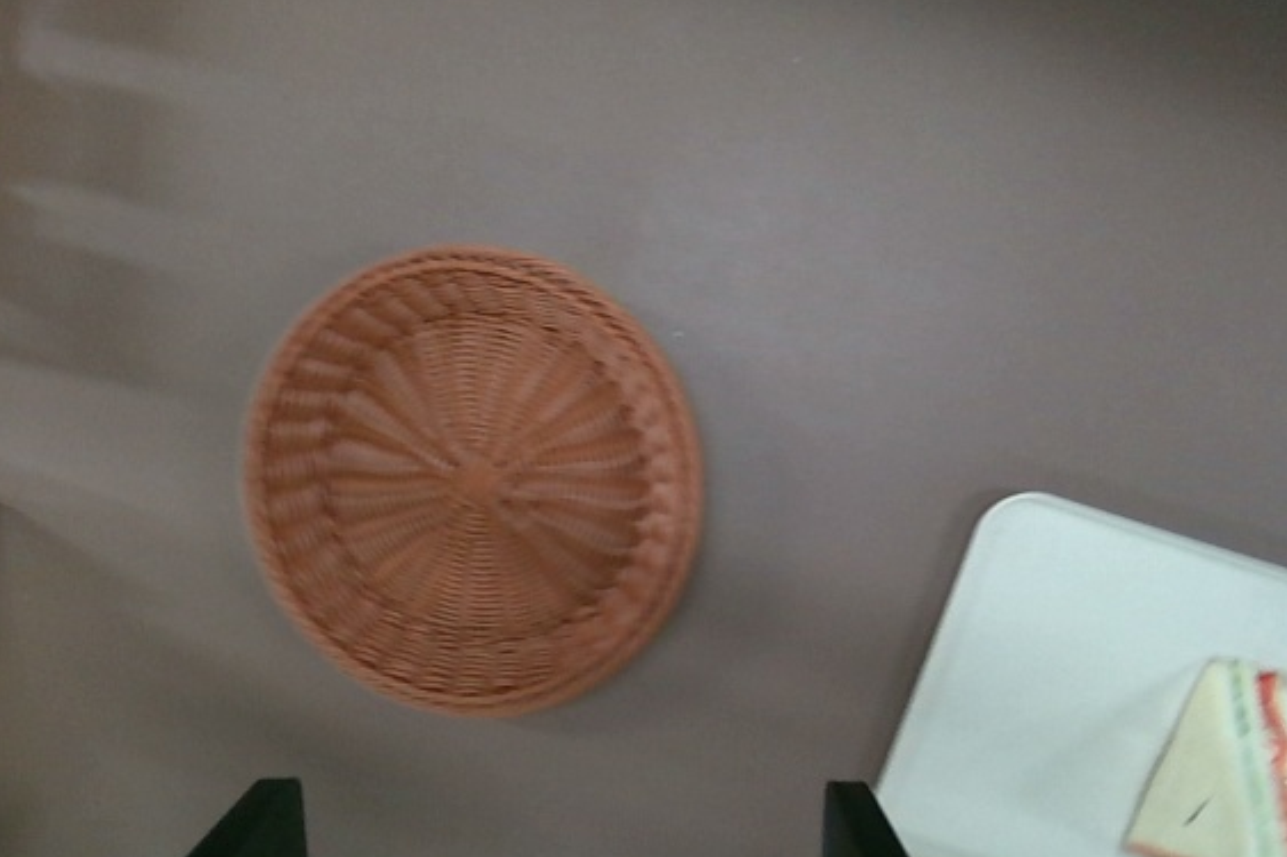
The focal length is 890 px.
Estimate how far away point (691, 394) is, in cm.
58.2
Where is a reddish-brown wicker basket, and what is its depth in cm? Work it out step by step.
Pixel: (476, 462)
Edge pixels: (473, 247), (473, 714)
Span in pixels = 714 − 247 = 467 px
True span ≈ 29.1 cm
Distance = focal length × true span / span in pixels = 890 × 29.1 / 467 = 55.5 cm
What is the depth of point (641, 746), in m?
0.617
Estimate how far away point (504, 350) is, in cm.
57.5
